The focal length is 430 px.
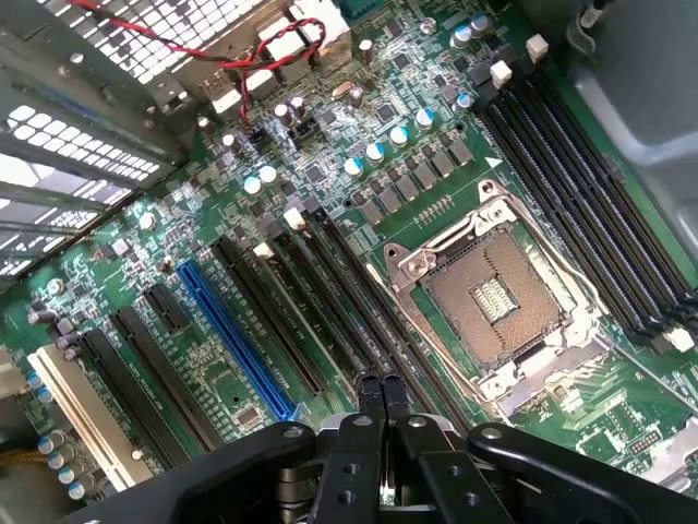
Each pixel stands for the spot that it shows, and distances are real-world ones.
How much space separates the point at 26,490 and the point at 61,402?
4.5 cm

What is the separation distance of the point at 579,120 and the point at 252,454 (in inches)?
8.27

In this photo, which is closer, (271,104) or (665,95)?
(665,95)

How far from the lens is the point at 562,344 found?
20.6 cm

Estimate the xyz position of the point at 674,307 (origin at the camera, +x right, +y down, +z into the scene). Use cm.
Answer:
(15.5, 1.9, 20.2)

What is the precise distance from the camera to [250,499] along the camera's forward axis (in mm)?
91

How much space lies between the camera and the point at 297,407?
0.690 feet

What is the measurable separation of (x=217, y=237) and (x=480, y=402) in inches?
6.03

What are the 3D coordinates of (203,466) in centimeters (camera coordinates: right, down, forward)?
(-3.0, 4.1, 8.7)

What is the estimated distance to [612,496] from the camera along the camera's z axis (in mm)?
78

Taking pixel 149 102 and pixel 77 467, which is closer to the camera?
pixel 149 102

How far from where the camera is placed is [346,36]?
0.186 meters

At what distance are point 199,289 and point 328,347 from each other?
0.224 ft

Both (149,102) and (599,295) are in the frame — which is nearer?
(149,102)

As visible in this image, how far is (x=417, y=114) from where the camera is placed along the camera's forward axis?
21.0 centimetres

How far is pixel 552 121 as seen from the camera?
8.13 inches

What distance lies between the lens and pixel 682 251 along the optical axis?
20.7 cm

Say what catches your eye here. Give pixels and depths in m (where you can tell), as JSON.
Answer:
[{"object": "perforated case wall", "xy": [87, 109], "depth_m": 0.141}, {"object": "red wire", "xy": [244, 99]}]
